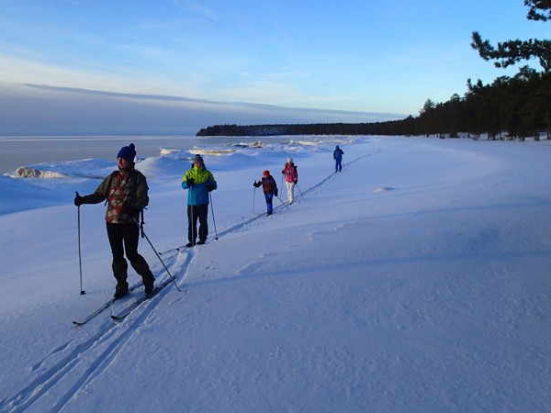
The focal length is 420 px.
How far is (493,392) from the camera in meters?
3.16

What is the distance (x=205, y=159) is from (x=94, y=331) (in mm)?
36216

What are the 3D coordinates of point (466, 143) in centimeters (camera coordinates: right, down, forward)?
(2923, -969, 6569)

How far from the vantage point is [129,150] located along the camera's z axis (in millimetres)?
5242

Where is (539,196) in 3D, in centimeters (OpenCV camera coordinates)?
(766, -28, 1248)

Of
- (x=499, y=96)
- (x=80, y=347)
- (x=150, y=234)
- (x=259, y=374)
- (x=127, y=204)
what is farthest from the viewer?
(x=150, y=234)

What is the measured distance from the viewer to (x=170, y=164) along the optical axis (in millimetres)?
31950

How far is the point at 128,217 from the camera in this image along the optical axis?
5.13 meters

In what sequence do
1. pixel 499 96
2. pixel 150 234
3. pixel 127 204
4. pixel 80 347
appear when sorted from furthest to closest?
pixel 150 234, pixel 499 96, pixel 127 204, pixel 80 347

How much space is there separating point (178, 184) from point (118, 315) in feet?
65.3

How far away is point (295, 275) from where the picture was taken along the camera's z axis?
19.1ft

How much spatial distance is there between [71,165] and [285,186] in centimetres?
1937

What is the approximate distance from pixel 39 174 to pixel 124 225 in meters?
24.2

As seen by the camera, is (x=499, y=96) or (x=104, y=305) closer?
(x=104, y=305)

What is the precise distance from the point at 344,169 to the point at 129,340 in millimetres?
26642

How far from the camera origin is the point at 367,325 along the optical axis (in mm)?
4234

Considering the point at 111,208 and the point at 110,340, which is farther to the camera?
the point at 111,208

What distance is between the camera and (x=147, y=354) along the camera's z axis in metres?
3.78

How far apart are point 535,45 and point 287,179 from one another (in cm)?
844

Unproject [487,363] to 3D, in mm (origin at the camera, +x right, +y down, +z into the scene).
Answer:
(1749, 1303, 3545)

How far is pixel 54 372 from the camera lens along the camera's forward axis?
3.58 meters

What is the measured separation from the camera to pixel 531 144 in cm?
5763

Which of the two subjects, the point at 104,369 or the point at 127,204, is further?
the point at 127,204
